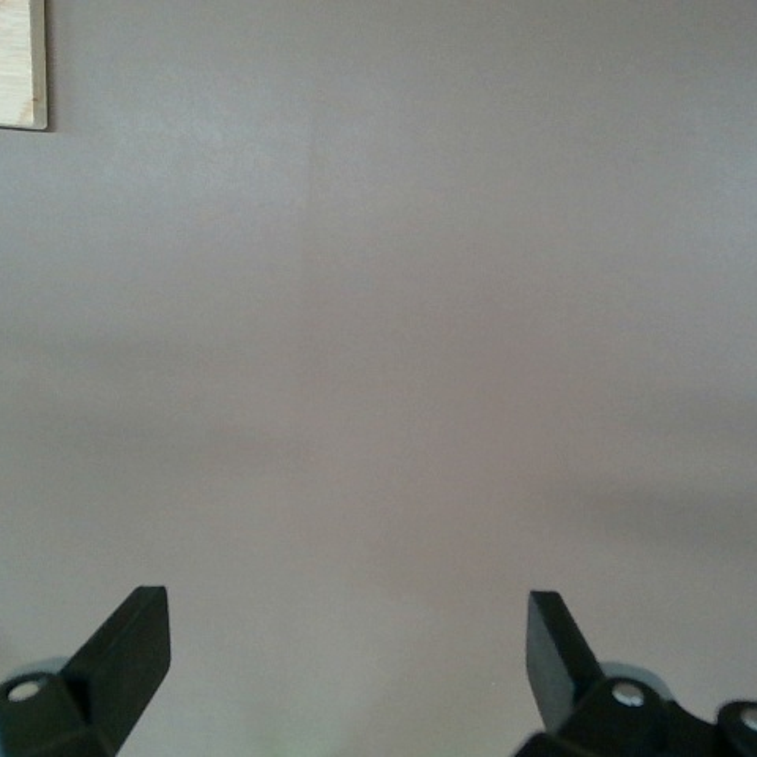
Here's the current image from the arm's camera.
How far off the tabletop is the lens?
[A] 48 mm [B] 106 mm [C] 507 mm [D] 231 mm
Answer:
[C] 507 mm
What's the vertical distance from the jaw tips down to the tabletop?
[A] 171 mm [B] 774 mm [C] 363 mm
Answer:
[C] 363 mm
